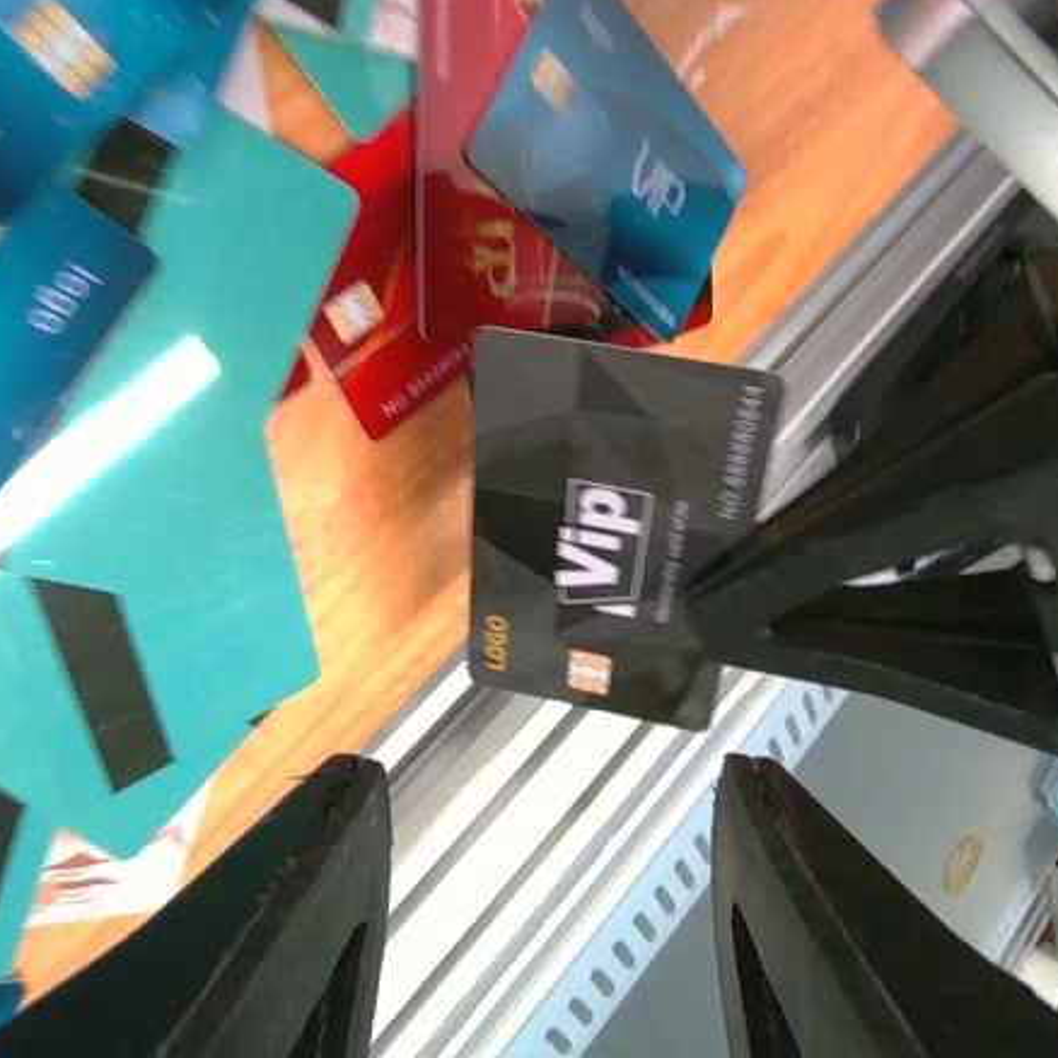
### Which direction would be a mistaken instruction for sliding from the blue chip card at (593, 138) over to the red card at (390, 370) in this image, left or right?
right

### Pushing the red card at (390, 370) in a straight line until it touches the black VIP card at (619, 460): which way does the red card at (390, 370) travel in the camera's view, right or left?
right

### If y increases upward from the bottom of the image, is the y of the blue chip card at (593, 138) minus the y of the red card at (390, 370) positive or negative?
positive

